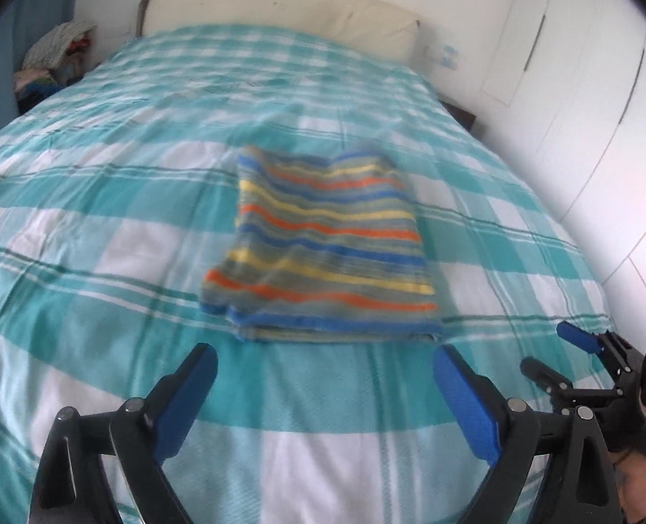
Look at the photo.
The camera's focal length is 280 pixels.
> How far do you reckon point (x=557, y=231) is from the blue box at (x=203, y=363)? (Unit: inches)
blue box not found
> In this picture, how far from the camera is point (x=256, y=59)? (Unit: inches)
36.9
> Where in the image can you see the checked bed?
(x=102, y=240)
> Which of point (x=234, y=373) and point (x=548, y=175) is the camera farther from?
point (x=548, y=175)
